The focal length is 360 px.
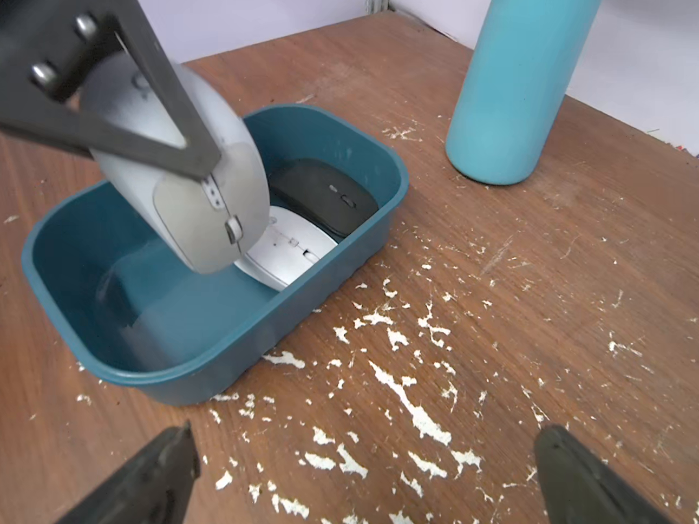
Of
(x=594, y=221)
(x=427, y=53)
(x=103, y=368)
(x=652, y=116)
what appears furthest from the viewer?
(x=427, y=53)

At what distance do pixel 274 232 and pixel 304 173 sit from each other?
3.12 inches

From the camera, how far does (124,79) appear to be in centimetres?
14.2

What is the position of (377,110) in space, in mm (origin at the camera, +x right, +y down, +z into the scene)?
(36, -185, 465)

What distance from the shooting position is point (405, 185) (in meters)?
0.274

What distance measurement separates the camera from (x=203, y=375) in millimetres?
193

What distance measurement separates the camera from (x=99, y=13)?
0.387 feet

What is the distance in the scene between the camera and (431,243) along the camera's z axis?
328mm

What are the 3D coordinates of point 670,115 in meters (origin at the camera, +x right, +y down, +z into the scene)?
(0.408, -0.174, 0.446)

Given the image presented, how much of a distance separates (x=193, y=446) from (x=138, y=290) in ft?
0.710

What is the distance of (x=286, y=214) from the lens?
286 mm

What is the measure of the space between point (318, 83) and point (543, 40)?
0.993 feet

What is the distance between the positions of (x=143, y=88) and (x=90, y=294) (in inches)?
7.09

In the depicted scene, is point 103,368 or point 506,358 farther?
point 506,358

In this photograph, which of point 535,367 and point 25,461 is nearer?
point 25,461

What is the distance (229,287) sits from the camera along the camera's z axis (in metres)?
0.282

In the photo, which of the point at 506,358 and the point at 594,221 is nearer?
the point at 506,358

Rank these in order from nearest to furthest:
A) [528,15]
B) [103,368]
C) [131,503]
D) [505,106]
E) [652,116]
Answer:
[131,503]
[103,368]
[528,15]
[505,106]
[652,116]

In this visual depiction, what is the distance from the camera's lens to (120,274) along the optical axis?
28.3cm

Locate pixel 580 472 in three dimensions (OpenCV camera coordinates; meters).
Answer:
(0.050, 0.042, 0.079)

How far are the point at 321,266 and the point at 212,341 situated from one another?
9.7 cm

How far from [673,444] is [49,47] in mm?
369

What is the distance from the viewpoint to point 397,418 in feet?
0.776
